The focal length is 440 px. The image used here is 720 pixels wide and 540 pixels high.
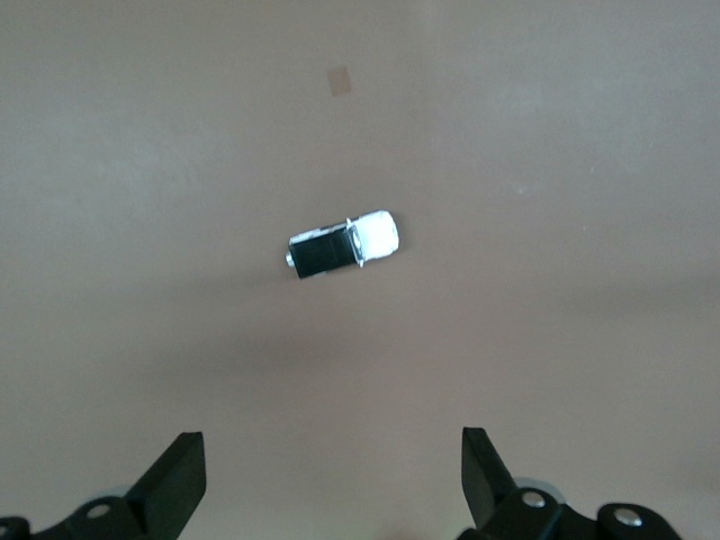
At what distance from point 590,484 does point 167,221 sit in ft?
2.15

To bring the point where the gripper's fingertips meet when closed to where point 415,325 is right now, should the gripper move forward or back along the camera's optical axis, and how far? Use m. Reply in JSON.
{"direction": "forward", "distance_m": 0.390}

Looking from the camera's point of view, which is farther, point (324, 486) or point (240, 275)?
point (324, 486)

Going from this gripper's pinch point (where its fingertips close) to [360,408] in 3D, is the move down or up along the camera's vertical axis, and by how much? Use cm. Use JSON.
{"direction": "down", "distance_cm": 11.7}

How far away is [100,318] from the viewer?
57.9 centimetres

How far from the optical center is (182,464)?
13.2cm

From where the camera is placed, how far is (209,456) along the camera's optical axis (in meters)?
0.61

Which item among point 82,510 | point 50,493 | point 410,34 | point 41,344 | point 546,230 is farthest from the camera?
point 50,493

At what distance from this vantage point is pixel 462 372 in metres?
0.56

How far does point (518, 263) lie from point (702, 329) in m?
0.24

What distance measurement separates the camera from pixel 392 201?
1.723 feet

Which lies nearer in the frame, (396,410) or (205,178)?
(205,178)

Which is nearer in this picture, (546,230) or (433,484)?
(546,230)

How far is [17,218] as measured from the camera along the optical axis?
0.56 m

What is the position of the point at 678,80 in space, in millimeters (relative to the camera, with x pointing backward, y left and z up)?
(-475, -346, 214)

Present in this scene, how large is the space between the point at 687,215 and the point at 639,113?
133 mm

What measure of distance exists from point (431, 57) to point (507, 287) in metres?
0.28

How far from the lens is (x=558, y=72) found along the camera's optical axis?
0.48 meters

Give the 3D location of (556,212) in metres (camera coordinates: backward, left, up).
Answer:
(-0.513, -0.228, 0.074)

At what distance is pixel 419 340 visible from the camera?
55.8 cm

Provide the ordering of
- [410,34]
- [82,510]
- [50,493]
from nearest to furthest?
[82,510], [410,34], [50,493]

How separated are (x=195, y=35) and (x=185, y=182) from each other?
16.9 centimetres

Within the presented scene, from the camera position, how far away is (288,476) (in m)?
0.61

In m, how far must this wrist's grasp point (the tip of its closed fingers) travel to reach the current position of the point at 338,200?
0.40

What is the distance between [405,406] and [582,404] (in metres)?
0.23

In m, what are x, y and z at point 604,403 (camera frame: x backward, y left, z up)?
(-0.559, -0.311, -0.166)

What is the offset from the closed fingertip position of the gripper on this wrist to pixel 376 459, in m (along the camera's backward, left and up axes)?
(-0.433, -0.028, -0.191)
